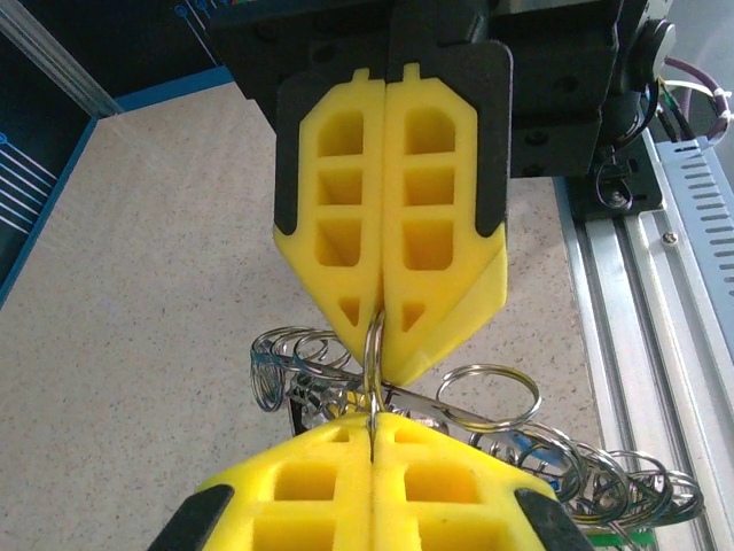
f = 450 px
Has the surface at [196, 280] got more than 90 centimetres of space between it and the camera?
No.
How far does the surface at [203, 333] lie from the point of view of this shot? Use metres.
0.460
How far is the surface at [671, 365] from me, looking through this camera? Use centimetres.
31.0
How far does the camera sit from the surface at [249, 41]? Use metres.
0.113
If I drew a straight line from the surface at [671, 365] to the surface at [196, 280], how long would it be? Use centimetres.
45.2
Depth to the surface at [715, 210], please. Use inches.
13.9
